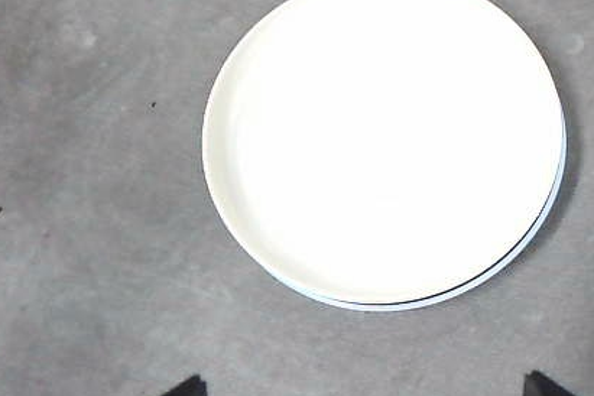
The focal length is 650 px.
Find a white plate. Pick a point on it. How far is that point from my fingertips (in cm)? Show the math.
Where the fingertips would meet: at (369, 395), depth ≈ 12.3 cm
White plate: at (383, 133), depth ≈ 40.3 cm
Ahead = object depth - fingertip depth = 40.3 - 12.3 = 28.0 cm
Right of the fingertips ≈ 1.1 cm
Down from the fingertips ≈ -9.5 cm
Total distance = √(ahead² + right² + down²) = √(28.0² + 1.1² + (-9.5)²) = 29.6 cm
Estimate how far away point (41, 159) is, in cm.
43.7
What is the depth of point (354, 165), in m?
0.40
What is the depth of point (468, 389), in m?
0.34
